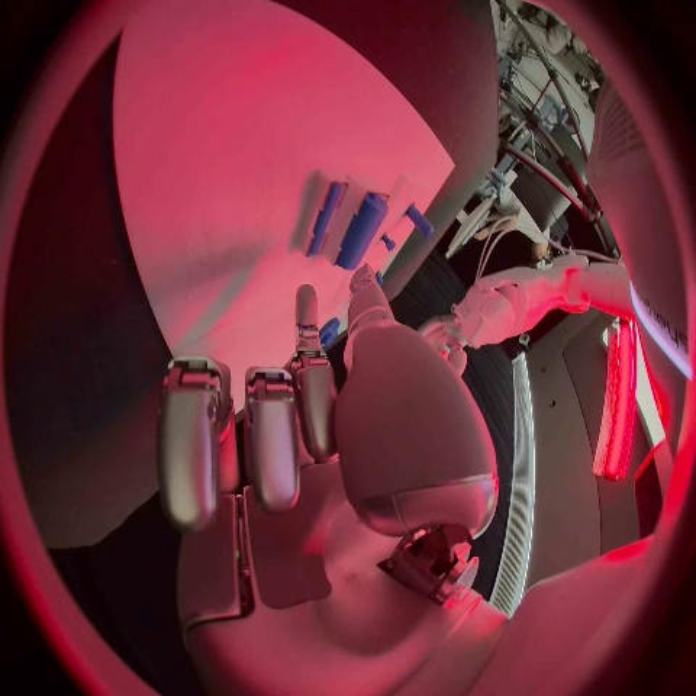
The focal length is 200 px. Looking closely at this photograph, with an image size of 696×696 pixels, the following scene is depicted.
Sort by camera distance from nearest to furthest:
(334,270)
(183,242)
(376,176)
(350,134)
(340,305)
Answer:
1. (183,242)
2. (350,134)
3. (376,176)
4. (334,270)
5. (340,305)

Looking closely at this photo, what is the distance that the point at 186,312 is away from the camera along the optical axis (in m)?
0.10

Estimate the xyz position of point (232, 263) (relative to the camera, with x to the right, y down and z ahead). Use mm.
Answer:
(-73, -44, 113)

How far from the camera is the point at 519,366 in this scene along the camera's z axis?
200.7 cm

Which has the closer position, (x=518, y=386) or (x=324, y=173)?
(x=324, y=173)

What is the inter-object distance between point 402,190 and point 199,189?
0.21 meters

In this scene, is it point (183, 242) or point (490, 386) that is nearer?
point (183, 242)

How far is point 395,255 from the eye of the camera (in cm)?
37.2

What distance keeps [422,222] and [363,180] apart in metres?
0.12

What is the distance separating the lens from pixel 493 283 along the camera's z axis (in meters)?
0.31

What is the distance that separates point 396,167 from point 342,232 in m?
0.08

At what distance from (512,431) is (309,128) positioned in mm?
2481

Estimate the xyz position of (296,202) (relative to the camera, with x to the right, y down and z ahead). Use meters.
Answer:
(-0.032, -0.078, 0.117)

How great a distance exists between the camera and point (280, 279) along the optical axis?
16.6 cm

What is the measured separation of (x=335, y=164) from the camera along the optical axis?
0.374 ft

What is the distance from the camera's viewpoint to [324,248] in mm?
161

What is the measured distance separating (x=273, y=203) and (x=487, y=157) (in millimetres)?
555

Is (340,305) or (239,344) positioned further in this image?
(340,305)

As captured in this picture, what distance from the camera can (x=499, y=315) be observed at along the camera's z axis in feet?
0.95

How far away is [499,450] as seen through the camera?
132.9cm

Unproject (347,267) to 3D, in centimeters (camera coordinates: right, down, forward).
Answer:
(0.4, -6.0, 17.9)

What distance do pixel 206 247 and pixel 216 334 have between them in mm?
73

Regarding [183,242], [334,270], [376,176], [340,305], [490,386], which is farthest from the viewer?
[490,386]
